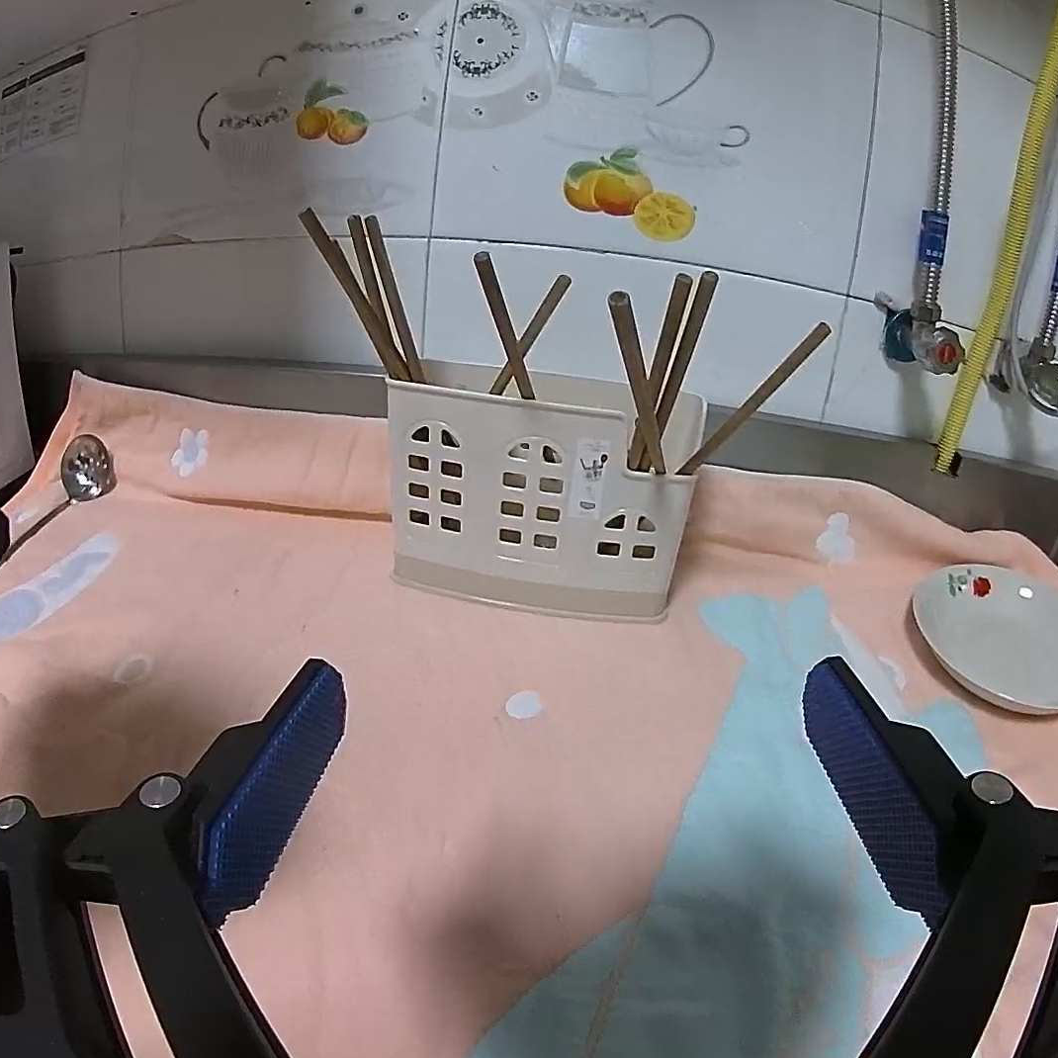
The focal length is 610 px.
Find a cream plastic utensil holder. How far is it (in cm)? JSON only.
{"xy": [519, 501], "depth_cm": 36.8}
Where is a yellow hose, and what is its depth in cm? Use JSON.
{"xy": [997, 318], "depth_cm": 39.8}
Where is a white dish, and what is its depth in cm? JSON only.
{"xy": [1008, 636], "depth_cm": 38.5}
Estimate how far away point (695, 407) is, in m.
0.388
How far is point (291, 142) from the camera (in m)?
0.399
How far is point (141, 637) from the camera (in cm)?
30.9
